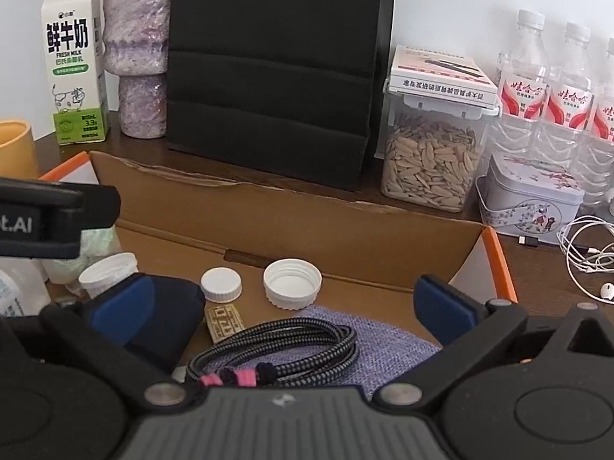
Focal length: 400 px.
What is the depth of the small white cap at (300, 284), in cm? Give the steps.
True span ~ 4.0 cm
Edge pixels: (264, 284), (321, 284)
Span in the image = 321 - 264 = 57 px
Distance from the camera = focal length * true span / span in the image = 400 * 4.0 / 57 = 28.1 cm
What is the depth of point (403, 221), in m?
0.268
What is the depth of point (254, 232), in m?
0.308
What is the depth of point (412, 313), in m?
0.273
